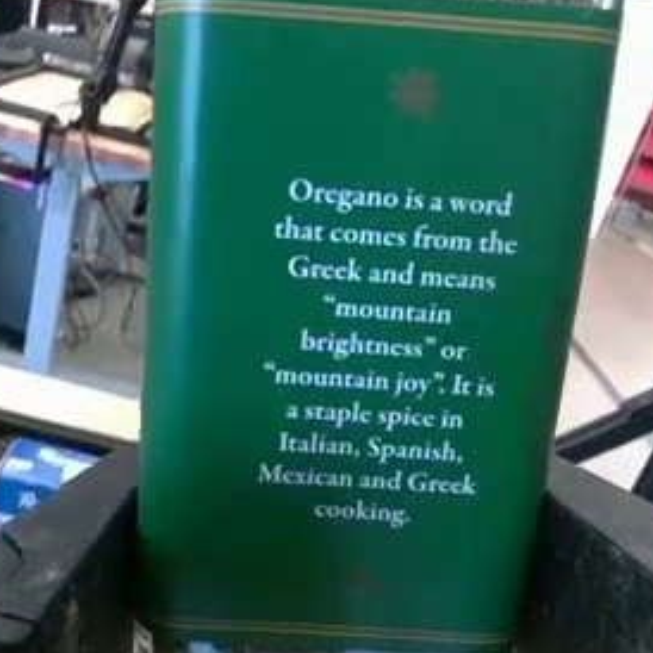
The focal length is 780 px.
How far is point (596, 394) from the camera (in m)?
3.381
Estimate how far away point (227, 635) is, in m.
0.083
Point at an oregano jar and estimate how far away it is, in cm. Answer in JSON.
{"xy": [361, 301], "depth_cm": 7.4}
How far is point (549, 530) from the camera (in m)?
0.079
